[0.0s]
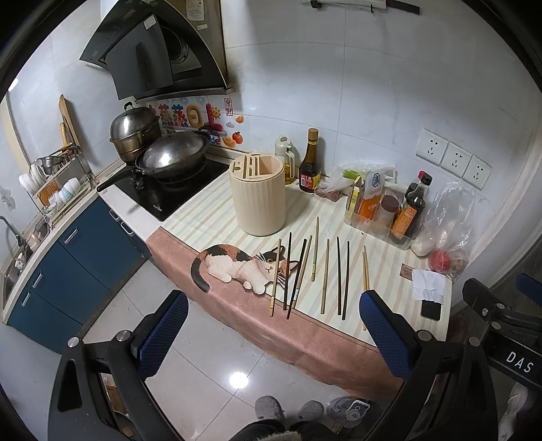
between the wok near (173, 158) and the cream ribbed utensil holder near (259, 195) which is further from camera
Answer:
the wok
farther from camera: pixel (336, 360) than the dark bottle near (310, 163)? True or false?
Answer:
false
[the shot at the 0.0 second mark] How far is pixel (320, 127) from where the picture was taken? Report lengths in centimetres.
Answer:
62.6 centimeters
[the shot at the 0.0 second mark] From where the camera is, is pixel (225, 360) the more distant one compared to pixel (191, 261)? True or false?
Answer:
true
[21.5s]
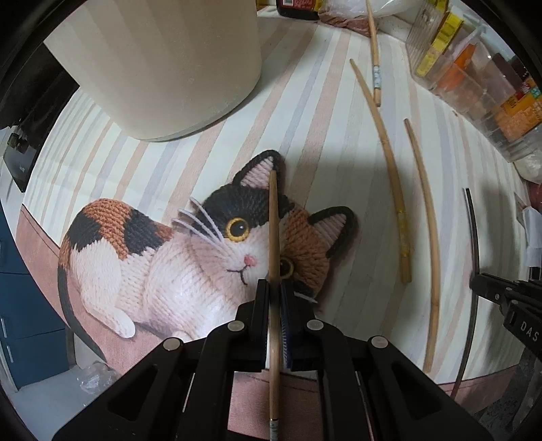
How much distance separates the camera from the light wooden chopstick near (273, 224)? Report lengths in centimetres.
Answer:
13.4 centimeters
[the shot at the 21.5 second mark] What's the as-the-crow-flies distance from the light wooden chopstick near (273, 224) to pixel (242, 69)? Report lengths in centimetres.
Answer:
12.0 centimeters
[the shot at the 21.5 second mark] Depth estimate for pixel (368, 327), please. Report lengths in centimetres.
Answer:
12.6 centimeters
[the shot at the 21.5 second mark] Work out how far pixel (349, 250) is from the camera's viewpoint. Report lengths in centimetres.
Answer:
13.5 centimeters
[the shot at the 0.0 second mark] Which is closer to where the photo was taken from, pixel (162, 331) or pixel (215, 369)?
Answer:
pixel (162, 331)
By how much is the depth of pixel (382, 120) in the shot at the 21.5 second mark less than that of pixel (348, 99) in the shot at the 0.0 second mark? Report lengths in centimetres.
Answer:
35.2 centimeters
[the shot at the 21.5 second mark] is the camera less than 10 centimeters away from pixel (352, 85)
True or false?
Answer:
false
